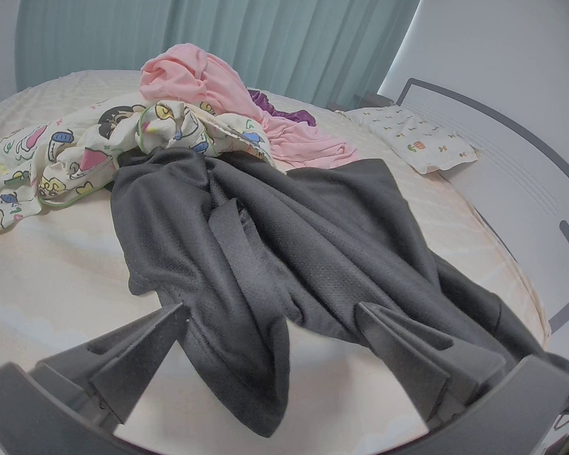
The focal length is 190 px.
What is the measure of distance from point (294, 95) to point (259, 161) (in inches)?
54.11

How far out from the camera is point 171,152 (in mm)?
133

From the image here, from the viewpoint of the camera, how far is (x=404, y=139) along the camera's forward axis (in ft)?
2.239

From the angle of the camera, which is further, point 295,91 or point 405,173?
point 295,91

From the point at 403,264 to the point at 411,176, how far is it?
0.567 metres

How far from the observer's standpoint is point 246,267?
9.9 centimetres

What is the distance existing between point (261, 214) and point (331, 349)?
0.344 ft

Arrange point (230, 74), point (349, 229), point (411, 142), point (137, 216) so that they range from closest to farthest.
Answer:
1. point (137, 216)
2. point (349, 229)
3. point (230, 74)
4. point (411, 142)

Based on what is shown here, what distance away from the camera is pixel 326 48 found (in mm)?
965

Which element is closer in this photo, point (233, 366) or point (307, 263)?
point (233, 366)

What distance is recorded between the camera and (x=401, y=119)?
2.705ft

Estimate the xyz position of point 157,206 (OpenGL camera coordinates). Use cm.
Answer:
(-8.1, 1.3, -10.4)

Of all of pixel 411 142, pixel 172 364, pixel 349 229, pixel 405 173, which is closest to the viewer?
pixel 172 364

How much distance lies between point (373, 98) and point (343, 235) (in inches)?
61.56

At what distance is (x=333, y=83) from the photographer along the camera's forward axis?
1188 mm

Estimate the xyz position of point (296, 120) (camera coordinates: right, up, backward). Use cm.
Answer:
(2.4, 19.3, -30.8)

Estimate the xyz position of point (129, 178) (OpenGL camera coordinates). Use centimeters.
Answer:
(-11.7, 3.6, -11.1)

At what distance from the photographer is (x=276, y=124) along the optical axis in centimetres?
25.5

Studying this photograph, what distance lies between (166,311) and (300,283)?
0.250 feet

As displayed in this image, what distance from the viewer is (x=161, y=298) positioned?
0.093m

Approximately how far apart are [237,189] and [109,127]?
0.127m

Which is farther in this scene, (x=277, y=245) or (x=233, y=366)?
(x=277, y=245)

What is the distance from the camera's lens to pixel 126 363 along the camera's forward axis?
4.1 cm
